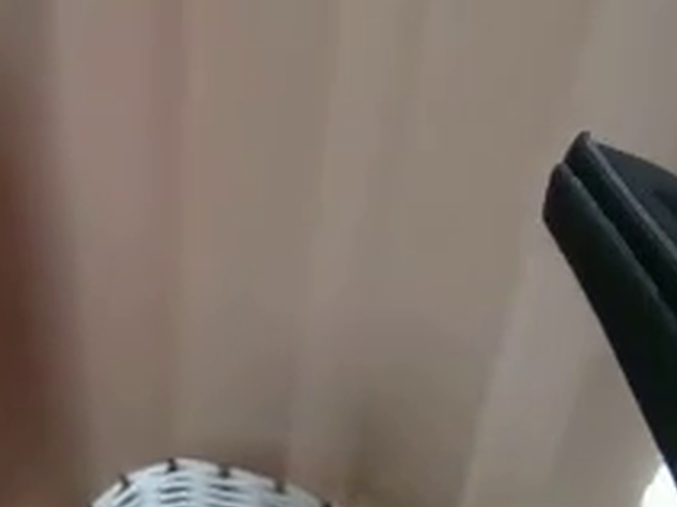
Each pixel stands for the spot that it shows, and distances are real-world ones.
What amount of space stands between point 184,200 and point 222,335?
0.546 feet

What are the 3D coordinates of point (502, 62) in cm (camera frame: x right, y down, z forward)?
(11.3, -13.8, 79.5)

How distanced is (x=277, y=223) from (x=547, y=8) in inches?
9.66

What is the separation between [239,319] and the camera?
34.89 inches

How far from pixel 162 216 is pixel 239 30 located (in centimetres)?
16.0

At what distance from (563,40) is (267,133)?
0.731 feet

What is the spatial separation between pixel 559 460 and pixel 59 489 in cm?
53.8

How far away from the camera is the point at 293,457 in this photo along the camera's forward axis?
105.3cm

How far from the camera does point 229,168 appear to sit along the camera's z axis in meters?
0.761

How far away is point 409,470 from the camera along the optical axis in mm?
1136

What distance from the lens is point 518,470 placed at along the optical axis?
1195 mm

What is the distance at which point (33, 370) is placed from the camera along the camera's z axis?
2.737 feet

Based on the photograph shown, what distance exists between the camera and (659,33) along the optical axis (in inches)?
31.82

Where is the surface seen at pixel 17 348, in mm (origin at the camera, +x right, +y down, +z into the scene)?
(-255, 77, 808)

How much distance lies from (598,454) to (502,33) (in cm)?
57.6

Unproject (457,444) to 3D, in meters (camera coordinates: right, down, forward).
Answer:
(0.113, 0.193, 1.126)

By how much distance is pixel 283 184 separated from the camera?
0.794 meters

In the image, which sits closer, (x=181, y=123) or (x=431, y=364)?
(x=181, y=123)

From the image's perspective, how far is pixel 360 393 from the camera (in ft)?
3.346
